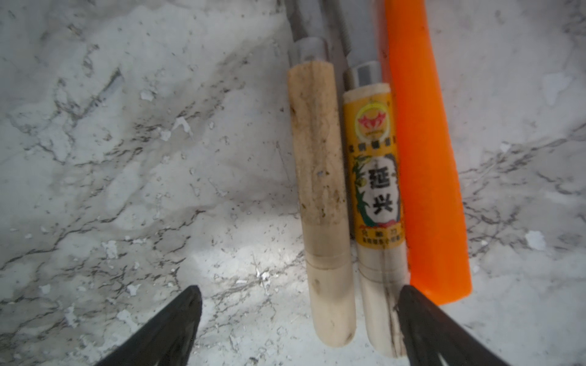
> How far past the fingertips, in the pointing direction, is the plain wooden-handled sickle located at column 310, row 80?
29 mm
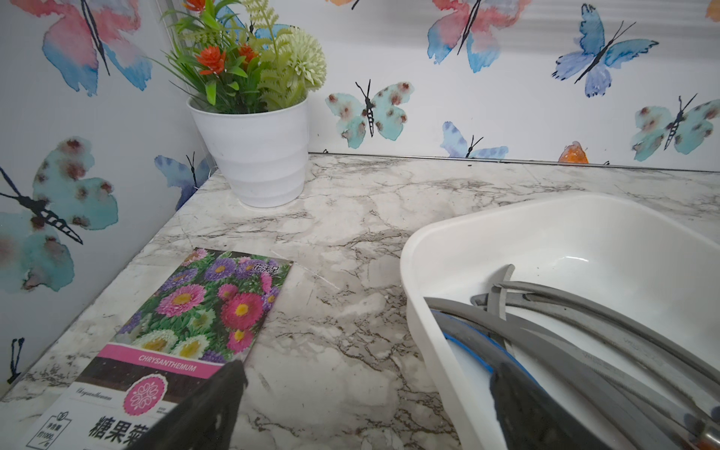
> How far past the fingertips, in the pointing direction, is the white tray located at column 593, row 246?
161 mm
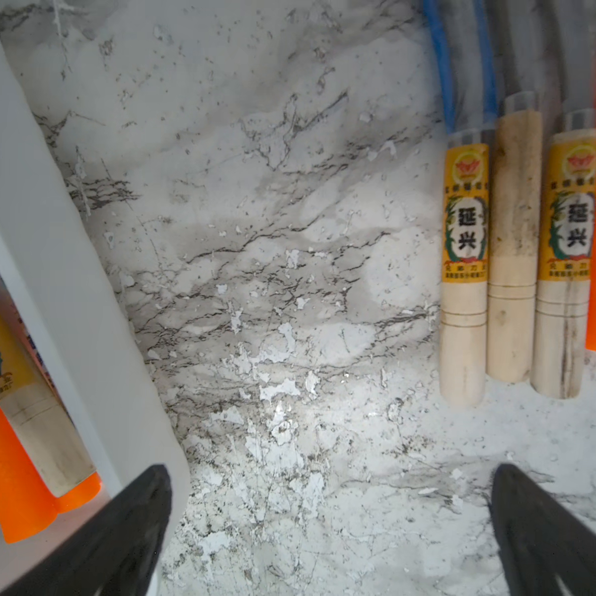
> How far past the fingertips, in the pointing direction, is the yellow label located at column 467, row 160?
112 mm
